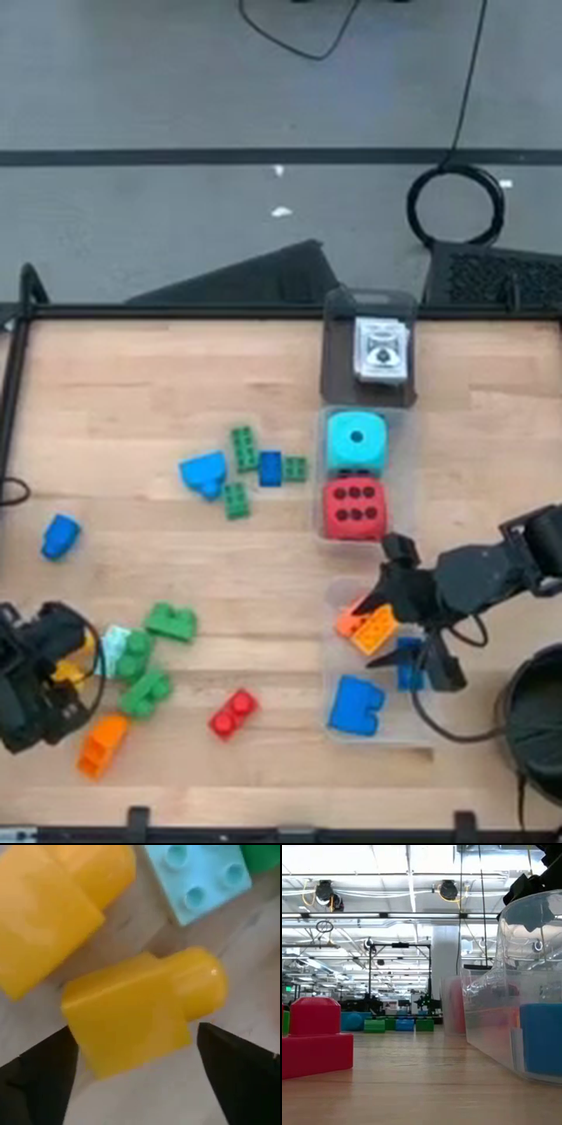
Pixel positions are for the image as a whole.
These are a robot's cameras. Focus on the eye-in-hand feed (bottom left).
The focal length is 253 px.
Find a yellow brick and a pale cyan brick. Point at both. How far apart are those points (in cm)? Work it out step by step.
Yellow brick: pixel (139, 1008), depth ≈ 8.6 cm
Pale cyan brick: pixel (197, 876), depth ≈ 10.0 cm
Offset across the image ≈ 5.7 cm
Depth offset = 10.0 - 8.6 = 1.4 cm
Straight-line distance = sqrt(offset across the image^2 + depth offset^2) = sqrt(5.7^2 + 1.4^2) = 5.9 cm
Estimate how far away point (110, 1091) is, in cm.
13.9
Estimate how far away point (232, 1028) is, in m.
0.14
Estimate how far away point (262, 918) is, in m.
0.12
